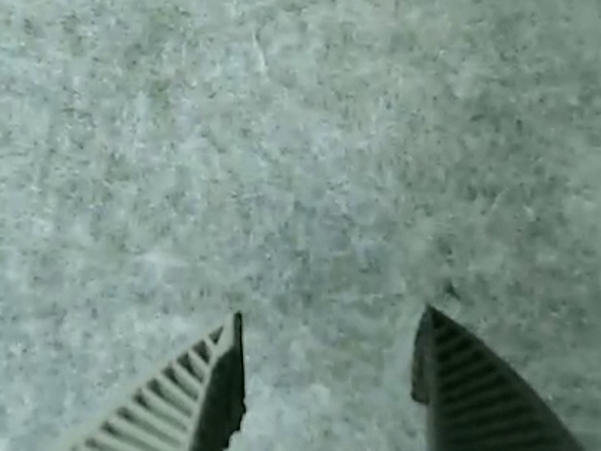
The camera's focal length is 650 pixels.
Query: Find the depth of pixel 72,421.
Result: 15.5 centimeters.
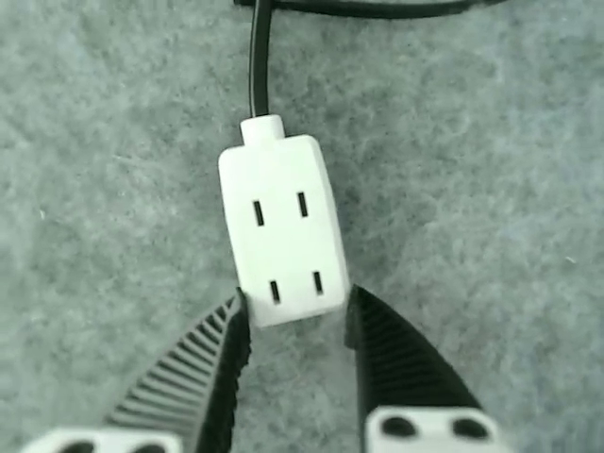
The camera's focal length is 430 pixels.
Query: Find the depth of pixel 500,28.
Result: 13.9 centimeters.
